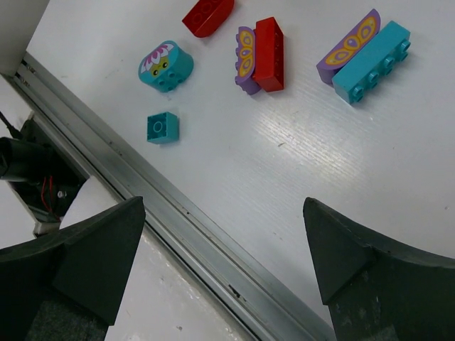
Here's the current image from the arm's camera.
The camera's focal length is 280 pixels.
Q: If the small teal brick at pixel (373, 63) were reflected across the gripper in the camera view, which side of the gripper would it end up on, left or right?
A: Left
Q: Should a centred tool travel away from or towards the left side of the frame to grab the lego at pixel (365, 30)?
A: Away from
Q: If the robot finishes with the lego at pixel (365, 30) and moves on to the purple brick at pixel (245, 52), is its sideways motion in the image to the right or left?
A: Left
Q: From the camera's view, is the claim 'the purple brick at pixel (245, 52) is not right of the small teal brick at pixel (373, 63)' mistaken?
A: No
